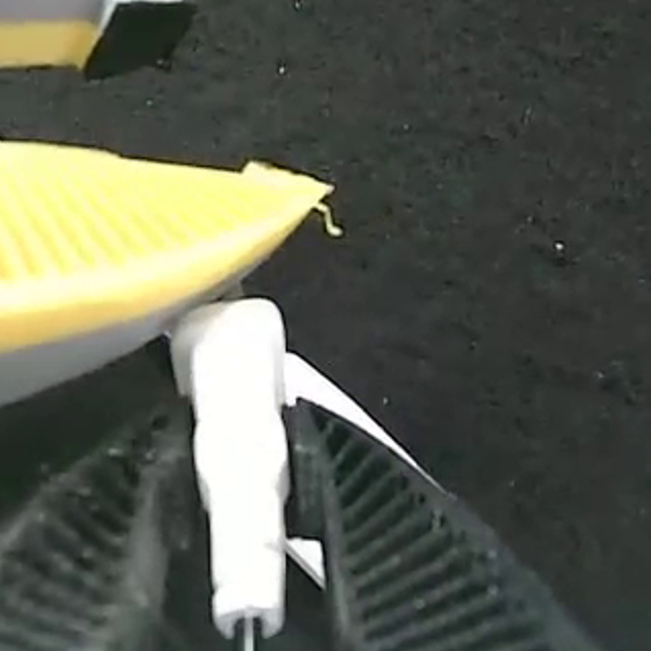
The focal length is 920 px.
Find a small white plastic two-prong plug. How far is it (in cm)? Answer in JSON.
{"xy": [229, 343], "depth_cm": 12.0}
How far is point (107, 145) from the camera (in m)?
0.213
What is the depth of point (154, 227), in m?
0.103
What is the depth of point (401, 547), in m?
0.098
